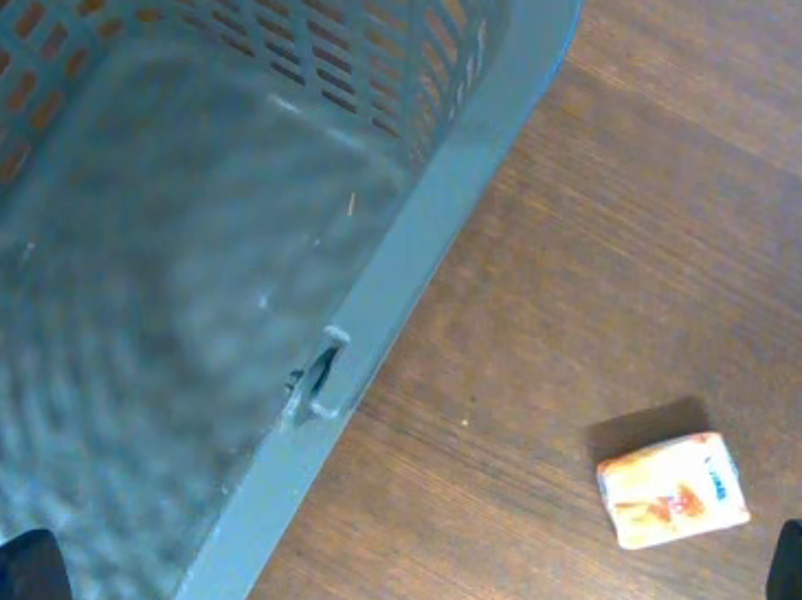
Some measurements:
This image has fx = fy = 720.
1. My fingers vs the grey basket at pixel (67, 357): how far apart, left to right, in centimetres? No need to be exact.
22 cm left
2. 20 cm forward along the gripper axis — would that still leave it short of the grey basket?
yes
